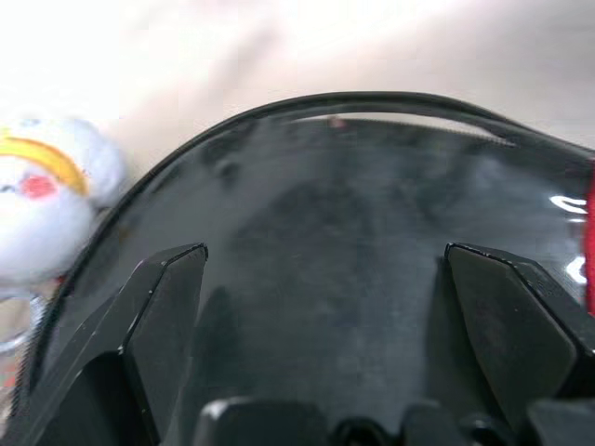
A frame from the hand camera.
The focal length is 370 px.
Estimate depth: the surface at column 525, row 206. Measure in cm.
That's 10.3 centimeters.
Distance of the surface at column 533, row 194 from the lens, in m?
It's 0.104 meters away.
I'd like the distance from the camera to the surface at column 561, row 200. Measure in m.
The camera is 0.101 meters from the surface at column 561, row 200.
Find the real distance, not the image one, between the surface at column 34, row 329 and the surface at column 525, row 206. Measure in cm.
16.4 centimeters or so.
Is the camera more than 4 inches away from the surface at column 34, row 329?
yes
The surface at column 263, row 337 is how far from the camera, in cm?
10.1 centimeters or so.
